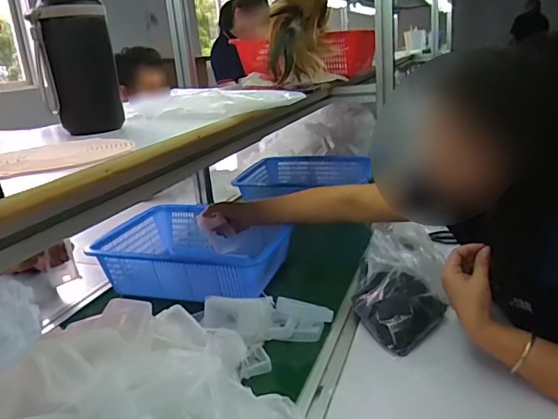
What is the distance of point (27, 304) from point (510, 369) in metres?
0.797

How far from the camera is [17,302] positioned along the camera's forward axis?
86.7 centimetres

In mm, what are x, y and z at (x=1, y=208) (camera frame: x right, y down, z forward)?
(-198, -1, 339)

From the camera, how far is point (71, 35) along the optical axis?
1.918 ft

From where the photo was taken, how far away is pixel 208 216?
41.85 inches

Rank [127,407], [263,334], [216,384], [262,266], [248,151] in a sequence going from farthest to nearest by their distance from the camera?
1. [248,151]
2. [262,266]
3. [263,334]
4. [216,384]
5. [127,407]

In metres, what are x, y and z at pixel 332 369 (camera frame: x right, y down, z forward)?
(0.084, 0.248, 0.739)

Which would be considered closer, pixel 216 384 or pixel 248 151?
pixel 216 384

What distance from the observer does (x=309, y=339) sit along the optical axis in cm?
81.4

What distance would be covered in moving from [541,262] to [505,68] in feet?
1.892

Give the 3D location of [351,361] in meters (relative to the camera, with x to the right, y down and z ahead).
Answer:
(0.114, 0.239, 0.750)

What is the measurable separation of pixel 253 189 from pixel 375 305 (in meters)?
0.787

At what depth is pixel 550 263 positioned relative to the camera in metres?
1.103

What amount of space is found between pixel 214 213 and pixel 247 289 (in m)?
0.221

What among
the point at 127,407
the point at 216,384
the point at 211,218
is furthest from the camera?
the point at 211,218

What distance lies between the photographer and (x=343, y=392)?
2.249 feet

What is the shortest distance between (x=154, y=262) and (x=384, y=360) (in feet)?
1.629

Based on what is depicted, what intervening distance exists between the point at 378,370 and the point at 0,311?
25.73 inches

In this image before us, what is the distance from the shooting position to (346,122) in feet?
6.791

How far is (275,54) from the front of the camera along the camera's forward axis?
1.059 meters

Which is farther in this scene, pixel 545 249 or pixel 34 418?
pixel 545 249

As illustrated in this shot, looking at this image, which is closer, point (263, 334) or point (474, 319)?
point (474, 319)

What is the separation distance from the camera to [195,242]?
1305 millimetres
